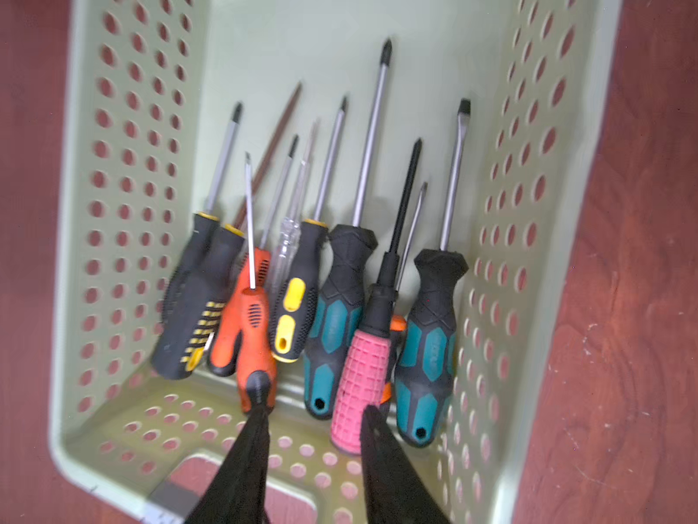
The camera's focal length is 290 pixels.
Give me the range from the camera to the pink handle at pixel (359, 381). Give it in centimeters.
approximately 15.0 centimeters
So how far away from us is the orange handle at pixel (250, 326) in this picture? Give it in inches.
approximately 6.8 inches
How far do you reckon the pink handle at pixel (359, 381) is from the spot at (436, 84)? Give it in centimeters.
approximately 15.8 centimeters
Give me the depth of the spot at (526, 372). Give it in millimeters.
approximately 96 millimeters
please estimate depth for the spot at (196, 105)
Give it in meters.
approximately 0.197 meters
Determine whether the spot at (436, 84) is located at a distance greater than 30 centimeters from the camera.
no
